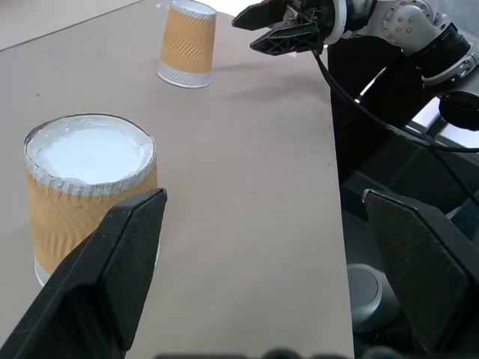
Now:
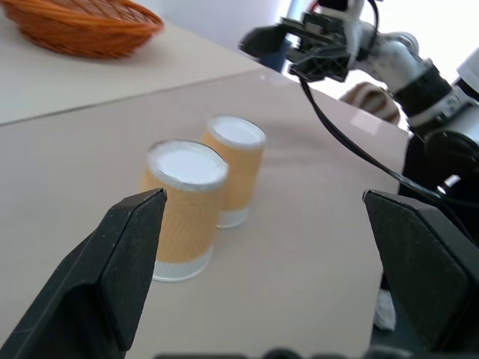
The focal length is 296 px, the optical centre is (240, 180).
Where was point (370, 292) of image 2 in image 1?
[337, 236]
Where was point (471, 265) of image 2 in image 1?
on the gripper
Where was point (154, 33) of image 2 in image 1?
out of view
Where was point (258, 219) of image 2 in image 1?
[200, 189]
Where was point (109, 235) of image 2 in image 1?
on the gripper
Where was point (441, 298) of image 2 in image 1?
on the gripper
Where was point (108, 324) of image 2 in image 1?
on the gripper
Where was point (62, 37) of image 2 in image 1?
out of view
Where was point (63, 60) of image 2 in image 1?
out of view
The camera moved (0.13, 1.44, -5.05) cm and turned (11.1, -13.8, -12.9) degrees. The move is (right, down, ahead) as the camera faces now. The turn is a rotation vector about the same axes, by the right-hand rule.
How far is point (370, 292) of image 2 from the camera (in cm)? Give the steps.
Match in image 1: (337, 236)
Lens distortion: small
With the camera's turn undone = (337, 236) rotated by (-11.1, 13.8, 12.9) degrees = (409, 343)
Disparity in y = 343 − 292 = 51 px
Pixels from centre = 343 − 180 = 163 px
Depth = (focal length × move down − pixels from centre × move ahead) / disparity = (296 × 1.44 − 163 × (-5.05)) / 51 = (426.24 − (-823.15)) / 51 = 1249.39 / 51 = 24.5 cm
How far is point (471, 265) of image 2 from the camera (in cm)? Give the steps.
Match in image 1: it moves with the camera, so can't triangulate
Depth by eye ≈ 6.0 cm
